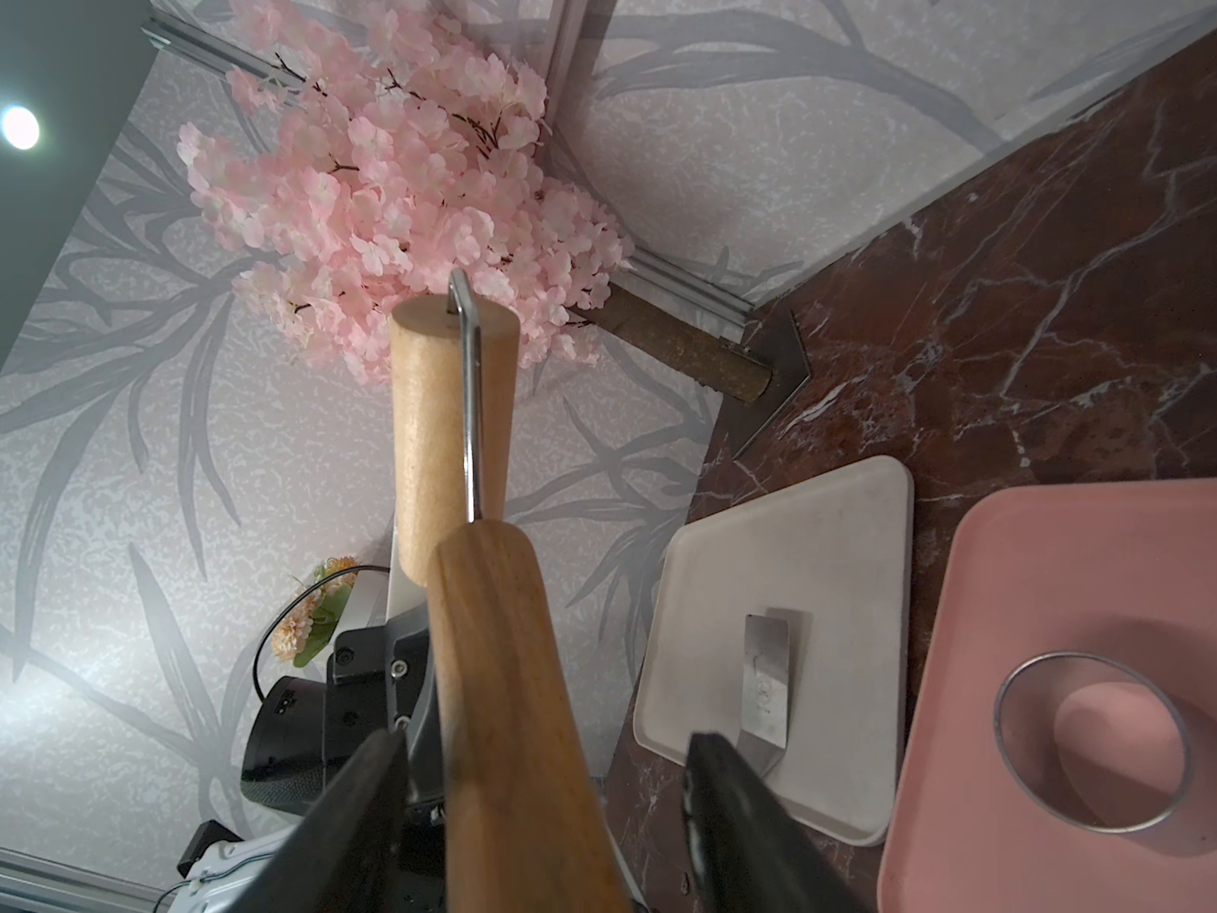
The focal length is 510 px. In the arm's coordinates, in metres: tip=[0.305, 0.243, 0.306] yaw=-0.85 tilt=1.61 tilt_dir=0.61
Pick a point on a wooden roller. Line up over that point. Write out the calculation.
Wooden roller: at (531, 860)
Going straight down, the gripper lands at: (545, 751)
Error right in the image ≈ 0.004 m
Error up in the image ≈ -0.022 m
Image right, in the arm's axes = (cos(yaw), sin(yaw)) = (cos(-0.85), sin(-0.85)) = (0.660, -0.751)
Image up, in the arm's axes = (-sin(yaw), cos(yaw)) = (0.751, 0.660)
Move = error right · image right + error up · image up = 0.004 · (0.660, -0.751) + (-0.022) · (0.751, 0.660) = (-0.014, -0.018) m
Goal = tip + move = (0.305, 0.243) + (-0.014, -0.018) = (0.291, 0.225) m
Length of the move = √((-0.014)² + (-0.018)²) = 0.023 m
Lined up already (within 0.02 m)? 0.023 ≥ 0.02, so no
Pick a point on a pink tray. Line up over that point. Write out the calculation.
Pink tray: at (1139, 572)
Going straight down, the gripper lands at: (545, 751)
Error right in the image ≈ 0.065 m
Error up in the image ≈ 0.152 m
Image right, in the arm's axes = (cos(yaw), sin(yaw)) = (cos(-0.85), sin(-0.85)) = (0.660, -0.751)
Image up, in the arm's axes = (-sin(yaw), cos(yaw)) = (0.751, 0.660)
Move = error right · image right + error up · image up = 0.065 · (0.660, -0.751) + 0.152 · (0.751, 0.660) = (0.157, 0.052) m
Goal = tip + move = (0.305, 0.243) + (0.157, 0.052) = (0.462, 0.295) m
Length of the move = √(0.157² + 0.052²) = 0.165 m
Lined up already (within 0.02 m)? 0.165 ≥ 0.02, so no
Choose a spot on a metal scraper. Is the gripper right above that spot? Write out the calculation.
Metal scraper: at (764, 644)
Going straight down, the gripper lands at: (545, 751)
Error right in the image ≈ -0.134 m, after correcting for the viewing angle (in raw pixels, the point is right of the landing spot)
Error up in the image ≈ 0.323 m
Image right, in the arm's axes = (cos(yaw), sin(yaw)) = (cos(-0.85), sin(-0.85)) = (0.660, -0.751)
Image up, in the arm's axes = (-sin(yaw), cos(yaw)) = (0.751, 0.660)
Move = error right · image right + error up · image up = -0.134 · (0.660, -0.751) + 0.323 · (0.751, 0.660) = (0.154, 0.314) m
Goal = tip + move = (0.305, 0.243) + (0.154, 0.314) = (0.459, 0.557) m
Length of the move = √(0.154² + 0.314²) = 0.350 m
Lined up (within 0.02 m)? 0.350 ≥ 0.02, so no
